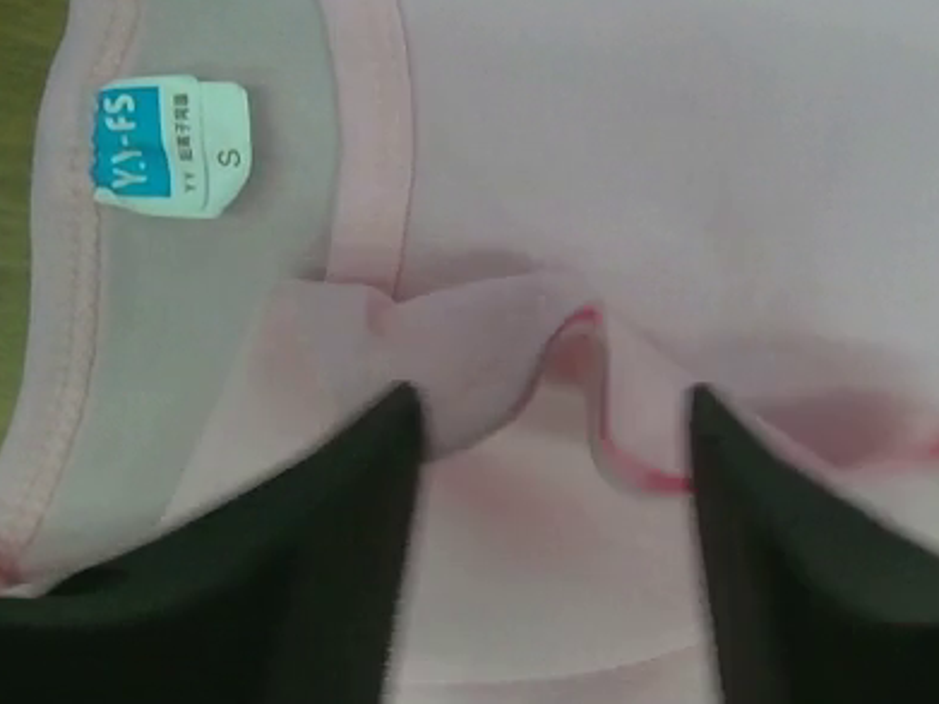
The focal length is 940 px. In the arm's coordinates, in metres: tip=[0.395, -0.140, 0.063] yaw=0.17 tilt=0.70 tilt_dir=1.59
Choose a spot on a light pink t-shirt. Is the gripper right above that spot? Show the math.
Light pink t-shirt: pixel (863, 66)
Spot straight below the gripper: (535, 352)
Error right in the image ≈ 0.067 m
Error up in the image ≈ 0.054 m
Image right, in the arm's axes = (cos(yaw), sin(yaw)) = (cos(0.17), sin(0.17)) = (0.986, 0.169)
Image up, in the arm's axes = (-sin(yaw), cos(yaw)) = (-0.169, 0.986)
Move = error right * image right + error up * image up = 0.067 * (0.986, 0.169) + 0.054 * (-0.169, 0.986) = (0.057, 0.065) m
Goal = tip + move = (0.395, -0.140) + (0.057, 0.065) = (0.452, -0.075) m
Length of the move = sqrt(0.057^2 + 0.065^2) = 0.086 m
Lined up (within 0.02 m)? 0.086 >= 0.02, so no
